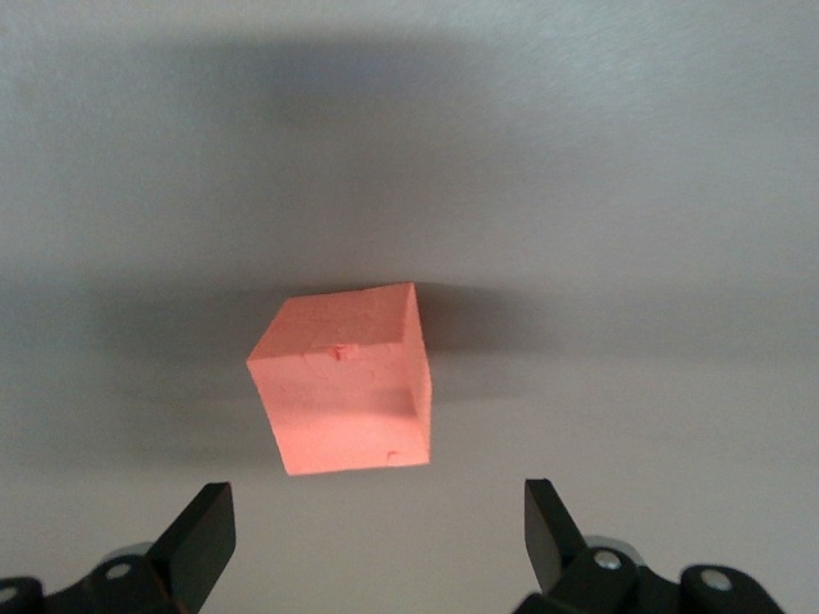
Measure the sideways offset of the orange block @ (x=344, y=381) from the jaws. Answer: left by 1.6 centimeters
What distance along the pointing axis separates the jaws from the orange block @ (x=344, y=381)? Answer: 3.9 centimeters
